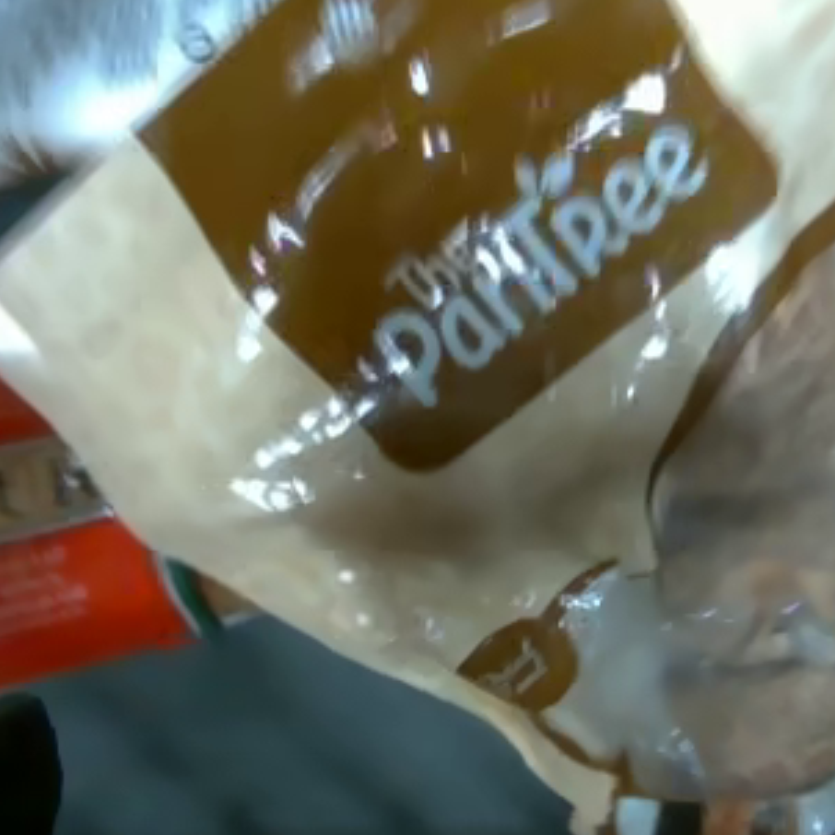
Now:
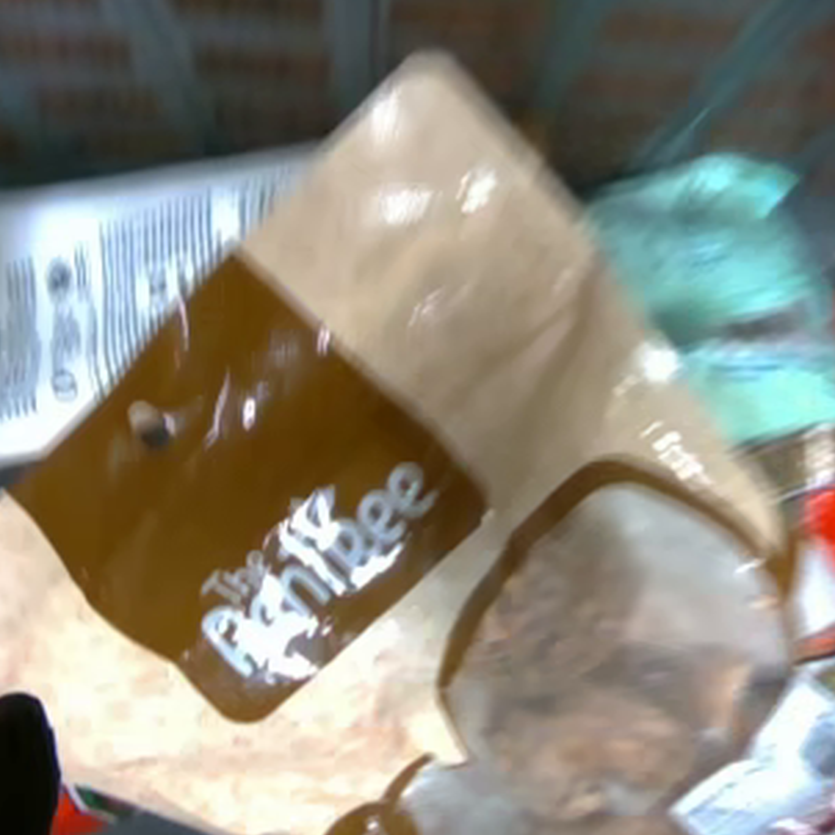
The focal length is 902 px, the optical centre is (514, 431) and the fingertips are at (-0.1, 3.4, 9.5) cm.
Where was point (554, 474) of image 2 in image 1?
out of view
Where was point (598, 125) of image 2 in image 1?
out of view
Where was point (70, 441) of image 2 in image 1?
[235, 49]
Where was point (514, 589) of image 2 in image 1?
[783, 318]
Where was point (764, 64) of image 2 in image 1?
out of view
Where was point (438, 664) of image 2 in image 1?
[676, 410]
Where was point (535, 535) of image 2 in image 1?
[812, 250]
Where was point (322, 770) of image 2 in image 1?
[483, 563]
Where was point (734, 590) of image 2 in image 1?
out of view
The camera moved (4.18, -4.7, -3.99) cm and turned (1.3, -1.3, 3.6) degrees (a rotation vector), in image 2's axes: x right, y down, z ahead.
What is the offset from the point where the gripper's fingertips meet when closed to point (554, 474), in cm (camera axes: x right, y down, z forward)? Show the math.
In image 1: out of view, so can't triangulate
Depth by eye: about 17.2 cm
Right of the camera = (x - centre x) * depth / focal length = (554 - 514) * 17.2 / 902 = 0.8 cm
Down from the camera = (y - centre y) * depth / focal length = (474 - 431) * 17.2 / 902 = 0.8 cm
Offset = (right, down, depth) - fingertips = (0.8, 0.8, 17.2) - (-0.1, 3.4, 9.5) = (0.9, -2.6, 7.7) cm
If I closed now, would that point be between the fingertips? no
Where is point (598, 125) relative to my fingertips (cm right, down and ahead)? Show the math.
In image 1: out of view, so can't triangulate
Depth by eye: about 19.9 cm
Right of the camera = (x - centre x) * depth / focal length = (598 - 514) * 19.9 / 902 = 1.9 cm
Down from the camera = (y - centre y) * depth / focal length = (125 - 431) * 19.9 / 902 = -6.8 cm
Offset = (right, down, depth) - fingertips = (1.9, -6.8, 19.9) - (-0.1, 3.4, 9.5) = (2.0, -10.2, 10.4) cm
If I closed now, would that point be between the fingertips? no
